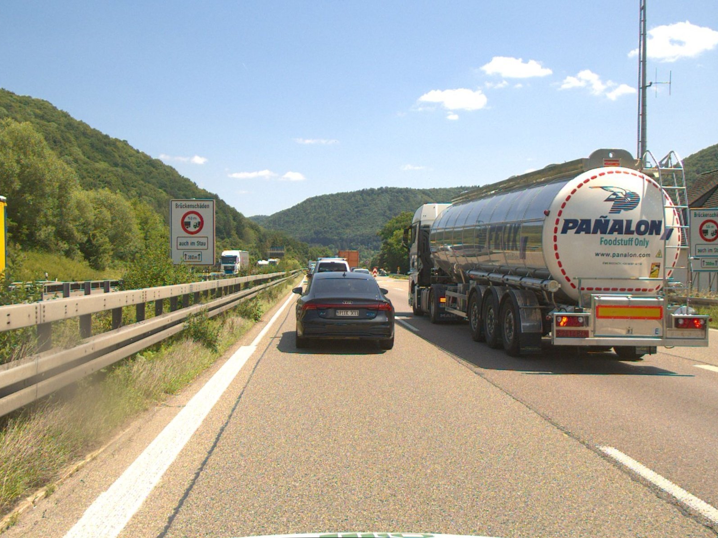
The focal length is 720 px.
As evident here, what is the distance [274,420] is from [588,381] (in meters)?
5.15

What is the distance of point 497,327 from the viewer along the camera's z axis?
46.9ft

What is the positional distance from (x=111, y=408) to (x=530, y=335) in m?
7.65

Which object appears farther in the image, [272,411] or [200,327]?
[200,327]

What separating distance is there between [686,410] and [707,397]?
979 mm

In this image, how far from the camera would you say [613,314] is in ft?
35.3

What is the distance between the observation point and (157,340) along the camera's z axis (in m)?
10.1

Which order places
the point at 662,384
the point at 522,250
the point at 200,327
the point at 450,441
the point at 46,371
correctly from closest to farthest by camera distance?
the point at 46,371 < the point at 450,441 < the point at 662,384 < the point at 200,327 < the point at 522,250

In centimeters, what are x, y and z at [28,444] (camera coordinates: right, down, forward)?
(-229, 116, 497)

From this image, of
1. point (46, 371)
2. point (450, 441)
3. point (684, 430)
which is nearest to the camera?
point (46, 371)

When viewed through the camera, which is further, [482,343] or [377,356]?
[482,343]

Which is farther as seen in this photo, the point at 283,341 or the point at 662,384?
the point at 283,341

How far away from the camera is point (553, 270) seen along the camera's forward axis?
11.4 metres

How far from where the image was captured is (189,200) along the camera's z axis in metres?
22.7

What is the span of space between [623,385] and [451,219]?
1014 centimetres

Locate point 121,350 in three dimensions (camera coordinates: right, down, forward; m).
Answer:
(-2.69, 0.89, 8.15)

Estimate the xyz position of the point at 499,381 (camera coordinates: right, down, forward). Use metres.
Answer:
(1.95, 1.49, 10.14)

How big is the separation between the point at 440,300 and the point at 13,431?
15398 mm

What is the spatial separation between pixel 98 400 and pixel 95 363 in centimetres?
74

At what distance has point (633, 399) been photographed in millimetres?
8889

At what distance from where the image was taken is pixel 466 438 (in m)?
6.61

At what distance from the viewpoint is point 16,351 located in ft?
22.2

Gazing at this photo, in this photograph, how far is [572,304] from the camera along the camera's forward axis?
44.0ft
